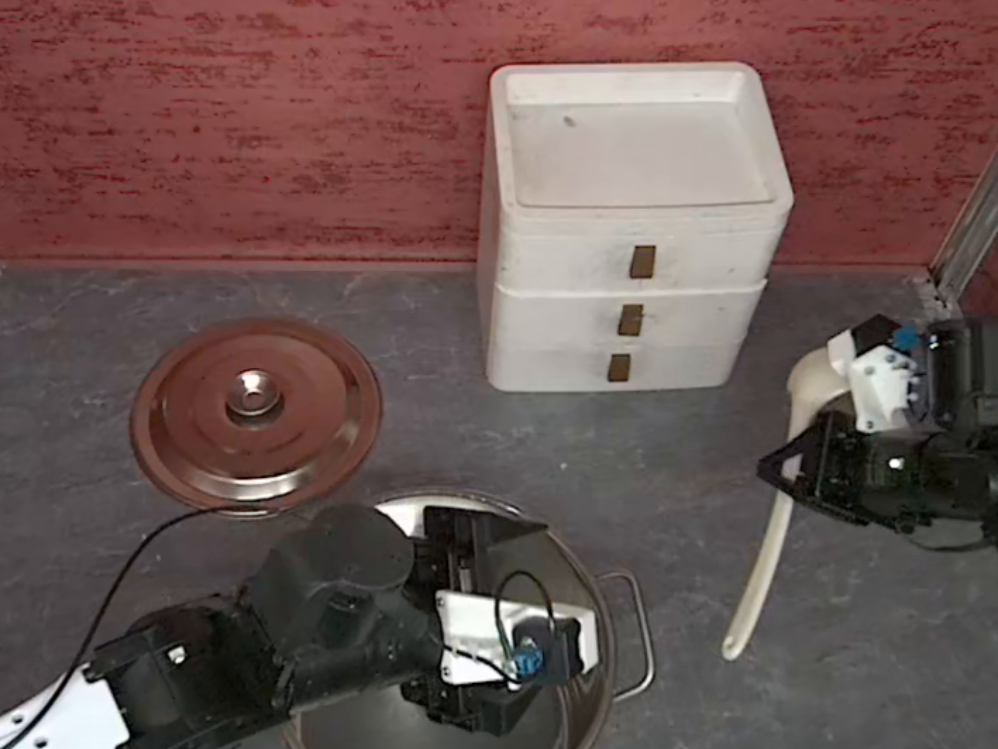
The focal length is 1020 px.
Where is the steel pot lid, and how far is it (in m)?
(243, 418), 1.080 m
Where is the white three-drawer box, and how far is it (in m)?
(632, 217), 0.933 m
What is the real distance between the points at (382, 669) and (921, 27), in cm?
85.8
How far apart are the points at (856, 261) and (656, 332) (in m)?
0.391
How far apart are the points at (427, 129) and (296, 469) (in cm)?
39.4
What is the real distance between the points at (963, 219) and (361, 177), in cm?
70.8
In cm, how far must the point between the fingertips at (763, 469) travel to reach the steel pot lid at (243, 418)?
53.6
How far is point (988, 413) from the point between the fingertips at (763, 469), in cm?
21.5
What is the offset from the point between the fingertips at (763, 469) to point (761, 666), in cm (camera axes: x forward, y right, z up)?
12.2, 4.0, -19.1
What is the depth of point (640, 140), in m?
1.014
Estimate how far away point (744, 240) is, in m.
0.958
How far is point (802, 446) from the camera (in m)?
0.757
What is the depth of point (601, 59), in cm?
103.7
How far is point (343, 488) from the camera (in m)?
1.049
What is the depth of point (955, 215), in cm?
121.0
